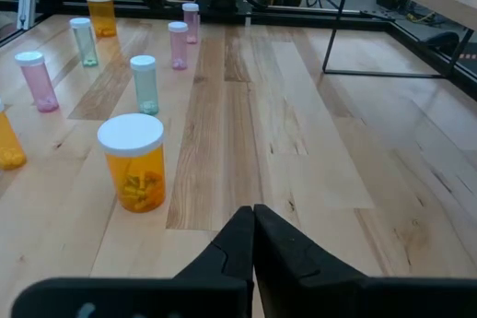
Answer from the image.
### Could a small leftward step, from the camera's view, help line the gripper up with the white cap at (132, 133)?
yes

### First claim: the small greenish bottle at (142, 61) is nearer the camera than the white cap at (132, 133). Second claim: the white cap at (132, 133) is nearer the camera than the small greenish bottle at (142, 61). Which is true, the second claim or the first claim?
the second claim

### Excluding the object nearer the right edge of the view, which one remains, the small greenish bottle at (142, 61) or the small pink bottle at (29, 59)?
the small pink bottle

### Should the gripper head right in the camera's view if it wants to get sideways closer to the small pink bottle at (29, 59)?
no

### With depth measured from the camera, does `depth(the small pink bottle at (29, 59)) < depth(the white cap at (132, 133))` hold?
no

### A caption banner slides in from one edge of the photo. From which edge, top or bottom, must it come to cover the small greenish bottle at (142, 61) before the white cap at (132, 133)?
top

